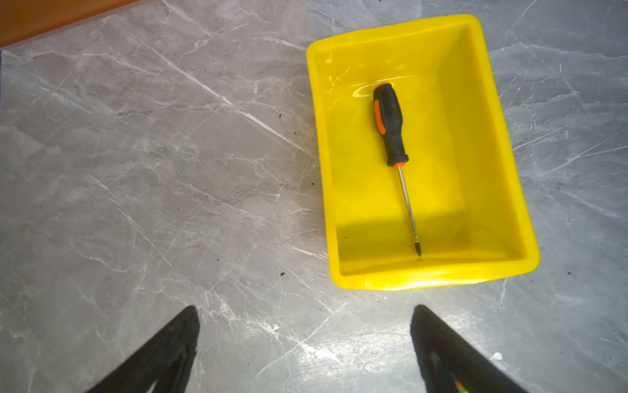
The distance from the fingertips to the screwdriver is 234 mm.
